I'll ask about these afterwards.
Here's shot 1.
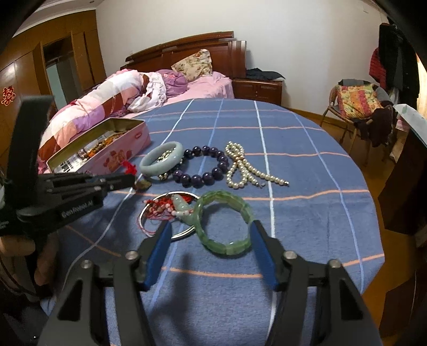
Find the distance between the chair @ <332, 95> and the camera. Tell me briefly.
Roughly 94.6cm from the viewpoint.
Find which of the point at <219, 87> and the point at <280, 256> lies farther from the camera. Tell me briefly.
Farther: the point at <219, 87>
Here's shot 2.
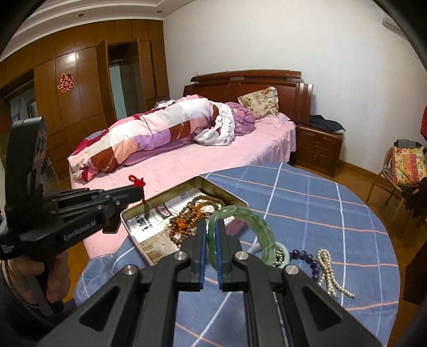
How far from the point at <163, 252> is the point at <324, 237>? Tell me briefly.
I'd say 30.1cm.
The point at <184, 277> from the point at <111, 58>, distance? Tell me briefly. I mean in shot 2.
About 390.0cm apart.
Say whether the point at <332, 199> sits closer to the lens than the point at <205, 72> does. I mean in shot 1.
yes
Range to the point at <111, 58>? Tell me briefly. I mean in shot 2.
About 218.9cm from the camera.
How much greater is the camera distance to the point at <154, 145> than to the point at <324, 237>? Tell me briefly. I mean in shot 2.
Just about 72.8cm.
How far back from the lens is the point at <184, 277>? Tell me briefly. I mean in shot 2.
About 6.8cm from the camera.
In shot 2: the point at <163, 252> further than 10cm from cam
yes
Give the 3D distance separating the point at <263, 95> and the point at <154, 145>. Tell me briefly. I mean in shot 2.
134.2cm or so.
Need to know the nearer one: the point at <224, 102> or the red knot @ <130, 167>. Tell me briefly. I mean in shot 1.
The red knot @ <130, 167> is closer.
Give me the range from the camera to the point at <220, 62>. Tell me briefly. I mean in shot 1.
It's 148.0cm away.
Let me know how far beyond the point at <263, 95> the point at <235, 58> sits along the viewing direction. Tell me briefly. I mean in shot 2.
By about 24.6cm.
